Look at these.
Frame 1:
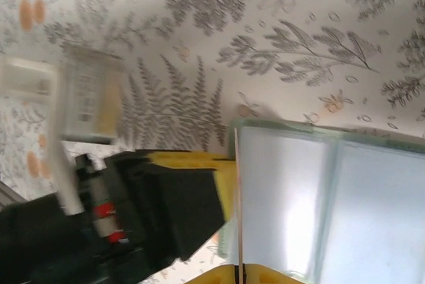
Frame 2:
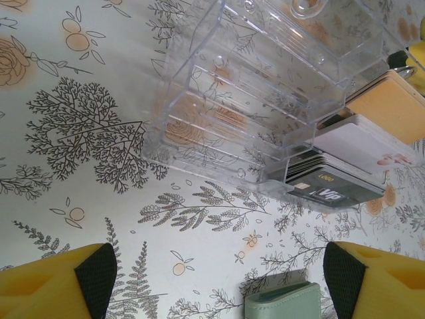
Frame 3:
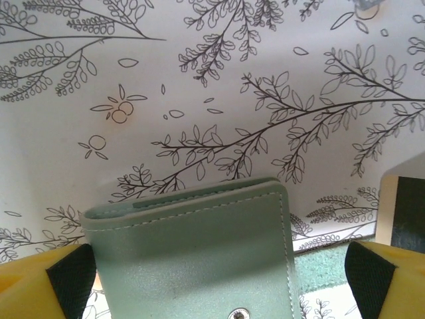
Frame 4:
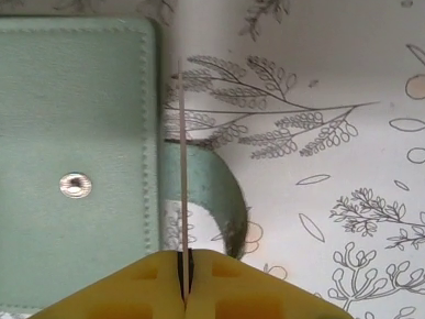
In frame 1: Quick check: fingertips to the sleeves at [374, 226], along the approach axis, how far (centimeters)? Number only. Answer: 7.4
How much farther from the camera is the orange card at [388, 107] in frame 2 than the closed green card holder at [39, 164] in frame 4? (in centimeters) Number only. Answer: 3.7
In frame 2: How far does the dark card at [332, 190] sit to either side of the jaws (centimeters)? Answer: right: 9.4
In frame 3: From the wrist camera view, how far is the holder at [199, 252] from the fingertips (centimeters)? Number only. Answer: 0.8
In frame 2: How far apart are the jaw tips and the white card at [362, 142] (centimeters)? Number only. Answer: 14.2
